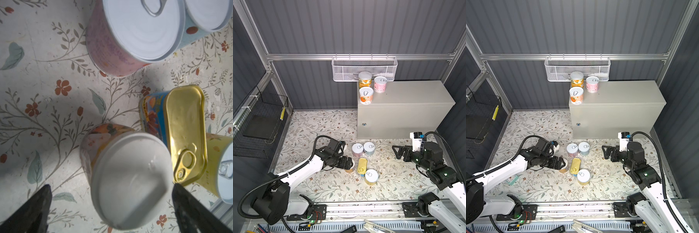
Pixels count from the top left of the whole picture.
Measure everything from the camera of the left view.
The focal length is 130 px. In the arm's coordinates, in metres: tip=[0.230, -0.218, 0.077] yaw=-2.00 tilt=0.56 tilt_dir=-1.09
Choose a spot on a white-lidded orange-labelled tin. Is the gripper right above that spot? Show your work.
White-lidded orange-labelled tin: pixel (130, 180)
Going straight down, the gripper lands at: (110, 192)
Error right in the picture ≈ 0.011 m
Error up in the picture ≈ 0.012 m
Picture right, in the arm's axes = (cos(yaw), sin(yaw)) = (cos(-2.00), sin(-2.00)) = (-0.416, -0.909)
Picture up, in the arm's axes = (-sin(yaw), cos(yaw)) = (0.909, -0.416)
Move = error right × picture right + error up × picture up = 0.011 × (-0.416, -0.909) + 0.012 × (0.909, -0.416) = (0.006, -0.015) m
Target = tip + move = (0.230, -0.218) + (0.006, -0.015) = (0.236, -0.233) m
Distance to move = √(0.006² + (-0.015)²) = 0.016 m
Lined up (within 0.02 m)? 0.016 < 0.02, so yes
